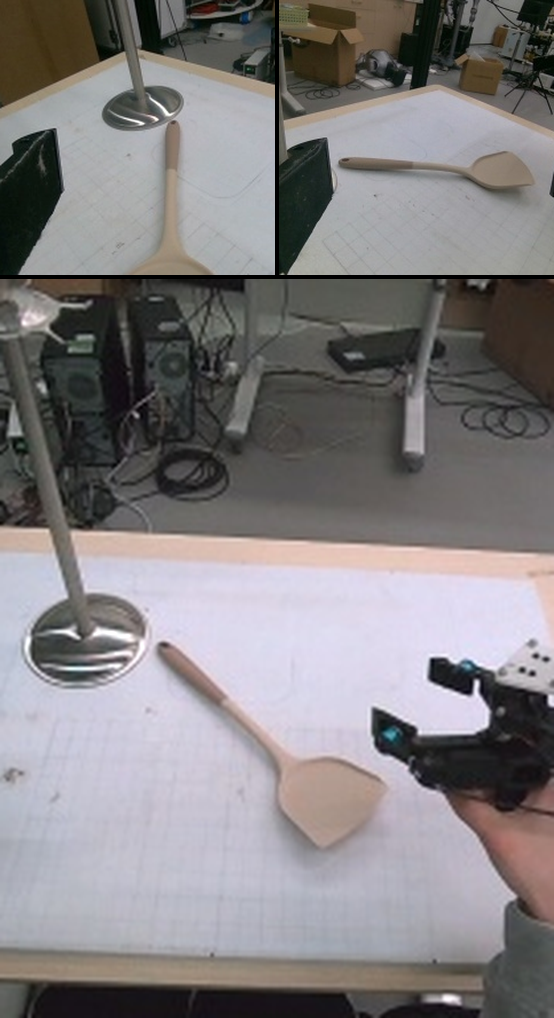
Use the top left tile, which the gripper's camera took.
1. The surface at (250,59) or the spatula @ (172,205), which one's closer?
The spatula @ (172,205).
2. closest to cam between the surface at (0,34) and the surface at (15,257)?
The surface at (15,257).
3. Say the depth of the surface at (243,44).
235.3 centimetres.
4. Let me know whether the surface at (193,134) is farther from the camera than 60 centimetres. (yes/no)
No.
